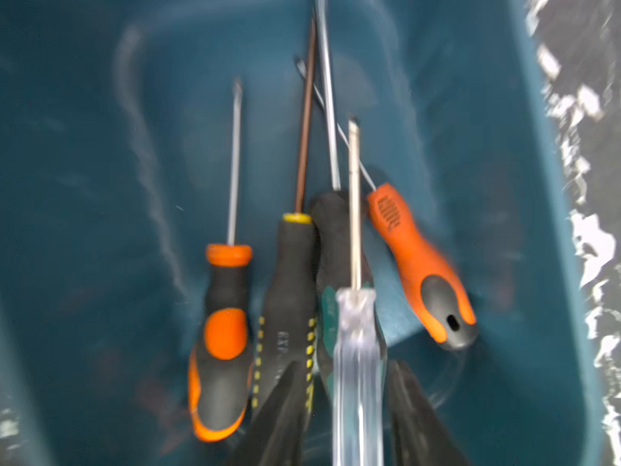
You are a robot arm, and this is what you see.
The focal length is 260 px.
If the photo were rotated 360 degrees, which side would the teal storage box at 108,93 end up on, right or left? left
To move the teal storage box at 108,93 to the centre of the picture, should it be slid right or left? right
